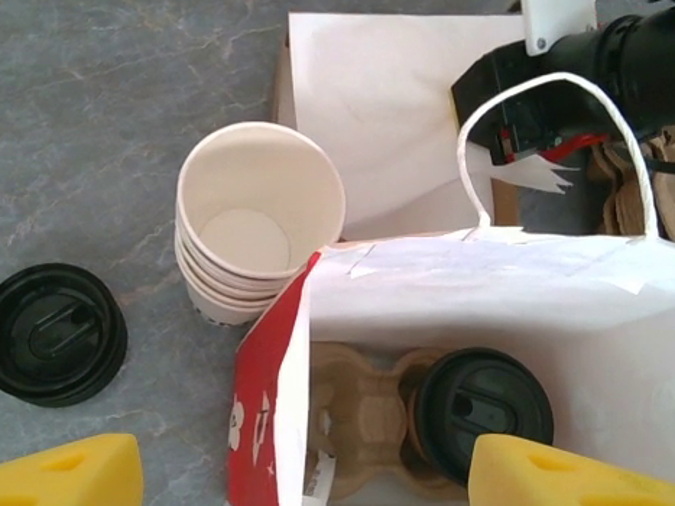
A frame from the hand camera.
Query: On which side, left or right, of the fingers is the gift bag at (x=641, y=331)?
Result: Right
Query: From the fingertips, how far forward (along the gripper axis) is the gift bag at (x=641, y=331)?
Result: 19.0 centimetres
